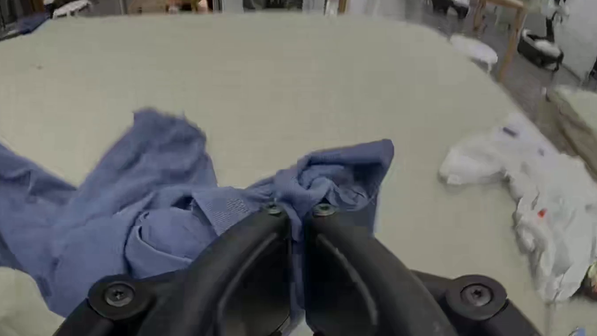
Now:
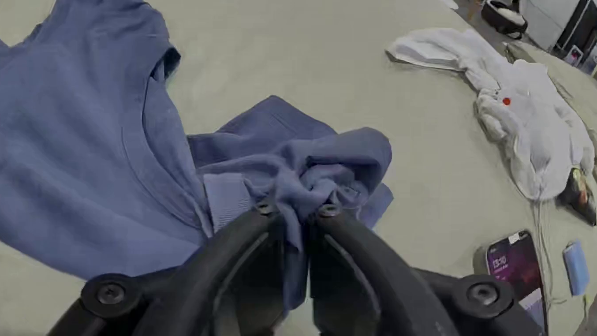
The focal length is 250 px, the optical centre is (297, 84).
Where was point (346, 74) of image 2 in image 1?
[401, 209]
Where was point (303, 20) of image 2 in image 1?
[359, 141]
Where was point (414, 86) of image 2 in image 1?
[461, 209]
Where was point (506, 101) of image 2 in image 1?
[541, 213]
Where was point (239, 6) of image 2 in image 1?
[296, 126]
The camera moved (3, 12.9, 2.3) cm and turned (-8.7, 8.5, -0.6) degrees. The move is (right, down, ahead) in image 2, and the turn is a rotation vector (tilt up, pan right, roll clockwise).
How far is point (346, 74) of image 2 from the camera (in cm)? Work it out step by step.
Match in image 1: (401, 209)
Lens distortion: too large to triangulate
Depth by eye ≈ 29.8 cm
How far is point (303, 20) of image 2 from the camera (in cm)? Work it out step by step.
Match in image 1: (359, 141)
Lens distortion: small
With the camera's turn undone = (359, 141) rotated by (8.7, -8.5, 0.6) degrees = (319, 102)
Parallax in y = 102 - 20 = 82 px
Pixels from centre = 102 - 84 = 18 px
Depth = (focal length * move down - pixels from centre * move ahead) / parallax = (250 * 12.9 - 18 * 2.3) / 82 = (3225 - 41.4) / 82 = 3183.6 / 82 = 38.8 cm
